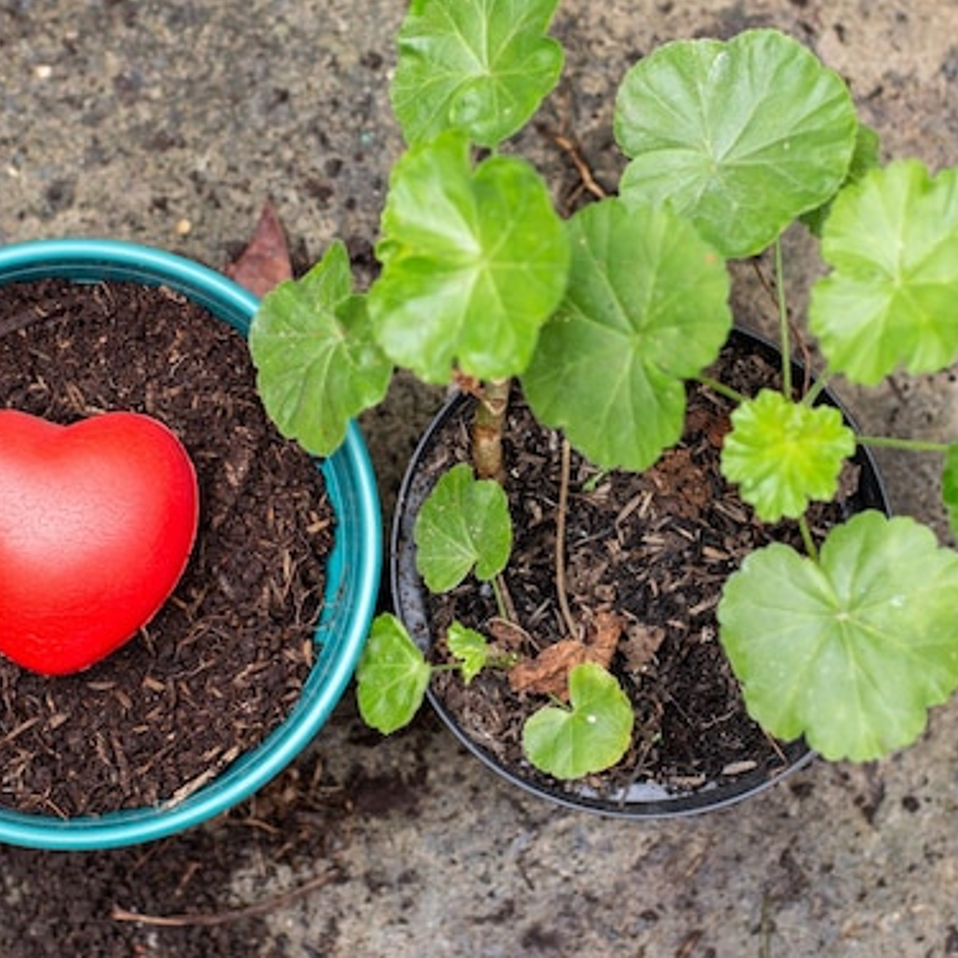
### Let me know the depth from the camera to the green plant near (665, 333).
about 0.523 meters

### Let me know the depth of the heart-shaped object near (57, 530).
about 0.579 meters

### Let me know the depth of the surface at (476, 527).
about 0.595 meters

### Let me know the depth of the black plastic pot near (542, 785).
about 0.632 meters

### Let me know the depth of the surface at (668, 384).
about 0.524 meters

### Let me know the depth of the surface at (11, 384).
about 0.626 meters

